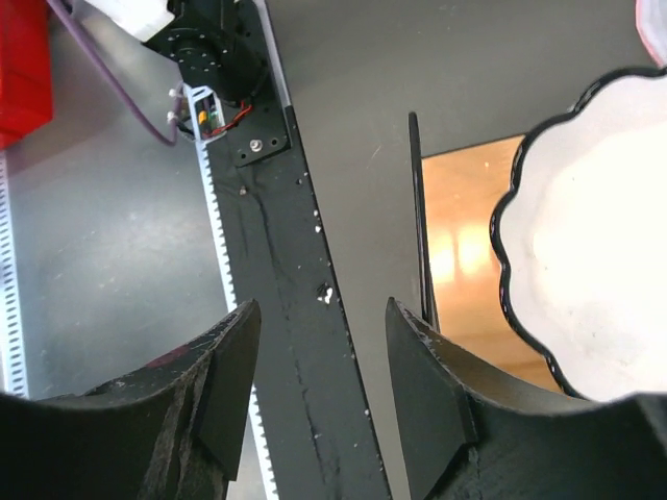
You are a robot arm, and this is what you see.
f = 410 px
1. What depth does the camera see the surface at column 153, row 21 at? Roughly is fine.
0.32 m.
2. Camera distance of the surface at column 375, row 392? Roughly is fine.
0.39 m.
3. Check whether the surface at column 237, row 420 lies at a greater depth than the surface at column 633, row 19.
Nope.
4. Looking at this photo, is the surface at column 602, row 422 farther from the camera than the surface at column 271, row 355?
Nope.
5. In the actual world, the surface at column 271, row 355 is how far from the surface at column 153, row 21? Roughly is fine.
0.32 m.
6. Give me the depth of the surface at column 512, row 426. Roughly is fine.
0.05 m.
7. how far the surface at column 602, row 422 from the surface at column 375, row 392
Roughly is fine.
0.37 m.
